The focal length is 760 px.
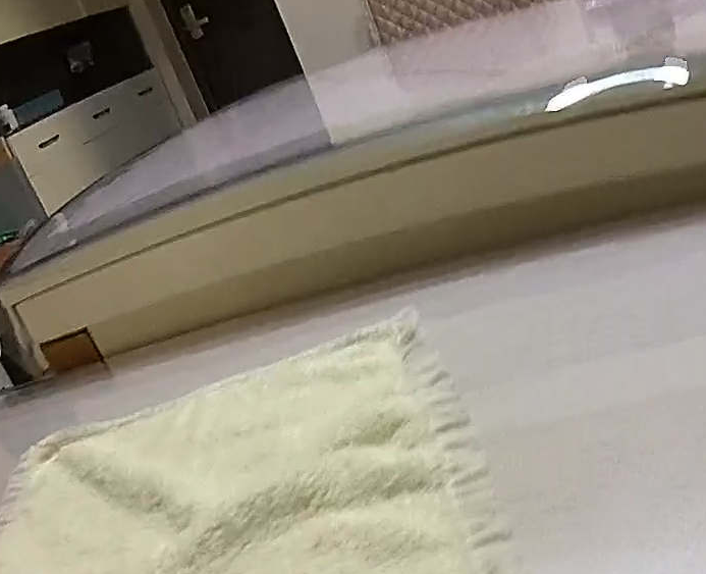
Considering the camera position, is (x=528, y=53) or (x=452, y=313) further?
(x=528, y=53)

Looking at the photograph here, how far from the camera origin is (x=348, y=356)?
397 mm

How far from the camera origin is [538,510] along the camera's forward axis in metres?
0.233

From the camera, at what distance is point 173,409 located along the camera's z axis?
423 millimetres

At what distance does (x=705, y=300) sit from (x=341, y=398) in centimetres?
17.4

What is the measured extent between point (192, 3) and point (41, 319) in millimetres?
3295

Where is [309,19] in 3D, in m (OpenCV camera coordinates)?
(-0.122, -0.711, 1.920)

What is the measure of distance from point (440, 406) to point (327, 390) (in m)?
0.073

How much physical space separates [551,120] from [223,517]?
0.286 meters

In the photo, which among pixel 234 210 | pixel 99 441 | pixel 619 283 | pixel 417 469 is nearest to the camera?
pixel 417 469

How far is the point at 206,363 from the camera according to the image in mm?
474

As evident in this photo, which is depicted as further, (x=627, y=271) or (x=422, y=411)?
(x=627, y=271)

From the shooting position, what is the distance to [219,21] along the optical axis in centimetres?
349.8

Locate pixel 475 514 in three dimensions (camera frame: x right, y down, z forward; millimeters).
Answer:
(41, 75, 242)

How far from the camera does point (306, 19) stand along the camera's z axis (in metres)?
1.918

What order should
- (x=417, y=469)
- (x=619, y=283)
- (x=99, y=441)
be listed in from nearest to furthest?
1. (x=417, y=469)
2. (x=619, y=283)
3. (x=99, y=441)

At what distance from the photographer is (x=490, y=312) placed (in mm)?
383

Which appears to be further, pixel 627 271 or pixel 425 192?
pixel 425 192

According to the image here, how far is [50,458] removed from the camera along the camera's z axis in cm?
43.7

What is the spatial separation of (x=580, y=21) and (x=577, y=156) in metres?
0.326

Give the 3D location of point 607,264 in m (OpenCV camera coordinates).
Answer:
(0.133, -0.015, 0.385)

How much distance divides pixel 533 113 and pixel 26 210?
8.620 feet

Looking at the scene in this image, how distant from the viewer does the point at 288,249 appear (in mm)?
505
